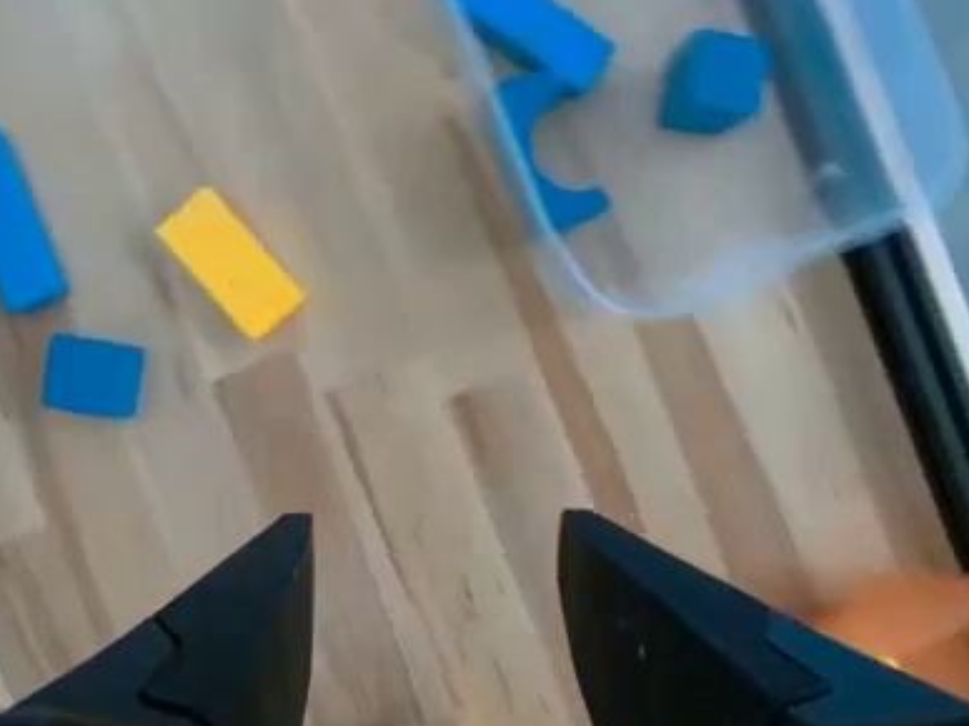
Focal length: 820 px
Would you mind estimating how wide the yellow block near [216, 249] is? A rough figure will do.
Answer:
3 cm
How long is the yellow block near [216, 249], as best you can tell? A rough figure will do.
Answer:
6 cm
